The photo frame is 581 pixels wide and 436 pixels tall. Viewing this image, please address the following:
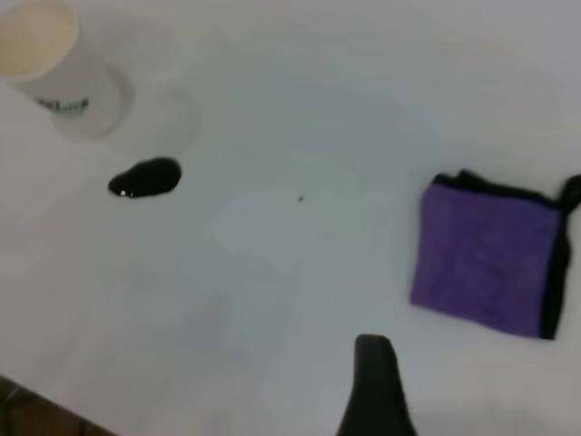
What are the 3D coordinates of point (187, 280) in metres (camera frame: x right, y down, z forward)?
(-0.086, 0.051, 0.487)

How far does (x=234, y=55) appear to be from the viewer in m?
0.563

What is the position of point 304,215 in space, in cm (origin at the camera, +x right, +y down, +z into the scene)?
(1.7, -0.6, 49.0)

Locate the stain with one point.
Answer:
(144, 178)

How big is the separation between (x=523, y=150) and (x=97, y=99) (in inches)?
14.96

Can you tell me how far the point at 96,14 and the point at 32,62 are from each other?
0.573 feet

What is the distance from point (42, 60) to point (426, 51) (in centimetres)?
34.4

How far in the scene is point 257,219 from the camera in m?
0.496

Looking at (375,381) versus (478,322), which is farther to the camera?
(478,322)

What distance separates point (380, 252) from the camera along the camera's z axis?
0.467 m

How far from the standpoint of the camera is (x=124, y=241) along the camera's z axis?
20.10 inches

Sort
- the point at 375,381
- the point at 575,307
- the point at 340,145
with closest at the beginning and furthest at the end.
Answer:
the point at 375,381 → the point at 575,307 → the point at 340,145

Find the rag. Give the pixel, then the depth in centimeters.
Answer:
[487, 267], 44.2 centimeters

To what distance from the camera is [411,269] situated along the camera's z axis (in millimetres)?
458

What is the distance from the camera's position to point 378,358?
0.358 ft

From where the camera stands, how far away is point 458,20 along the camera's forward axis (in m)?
0.536

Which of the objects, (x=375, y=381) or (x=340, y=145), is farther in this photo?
(x=340, y=145)

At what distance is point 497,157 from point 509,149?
1.3cm

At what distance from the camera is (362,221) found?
47.9 centimetres
